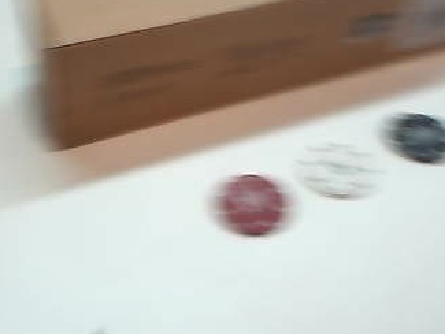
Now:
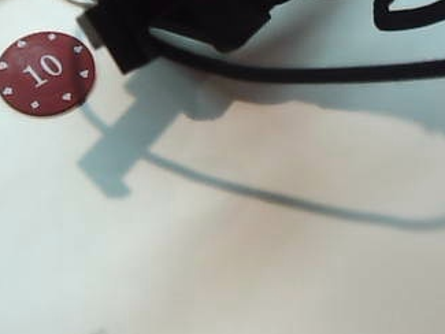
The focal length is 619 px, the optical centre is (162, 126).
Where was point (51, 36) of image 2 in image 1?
[257, 179]
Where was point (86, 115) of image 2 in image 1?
[281, 241]
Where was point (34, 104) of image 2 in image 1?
[242, 225]
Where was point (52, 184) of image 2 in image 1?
[253, 286]
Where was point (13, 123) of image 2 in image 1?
[224, 236]
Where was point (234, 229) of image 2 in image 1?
out of view
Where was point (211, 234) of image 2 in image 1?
out of view
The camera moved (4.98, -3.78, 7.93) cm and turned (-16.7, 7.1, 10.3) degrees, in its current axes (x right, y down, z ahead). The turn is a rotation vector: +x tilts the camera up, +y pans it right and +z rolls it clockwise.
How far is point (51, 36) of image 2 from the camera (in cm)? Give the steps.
Same point in image 1: (257, 179)
Lens distortion: small
With the camera's turn undone = (257, 179) rotated by (16.7, -7.1, -10.3) degrees = (172, -13)
Shift in x = 172 - 51 = 121 px
Pixels from centre = 172 - 162 = 10 px
Depth = (focal length * move right - pixels from centre * move ahead) / shift = (619 * 4.98 - 10 * 7.93) / 121 = (3082.62 - 79.3) / 121 = 3003.32 / 121 = 24.8 cm
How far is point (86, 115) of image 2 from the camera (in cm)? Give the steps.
Same point in image 1: (281, 241)
Lens distortion: small
With the camera's turn undone = (281, 241) rotated by (16.7, -7.1, -10.3) degrees = (204, 44)
Shift in x = 204 - 86 = 118 px
Pixels from centre = 204 - 162 = 42 px
Depth = (focal length * move right - pixels from centre * move ahead) / shift = (619 * 4.98 - 42 * 7.93) / 118 = (3082.62 - 333.06) / 118 = 2749.56 / 118 = 23.3 cm
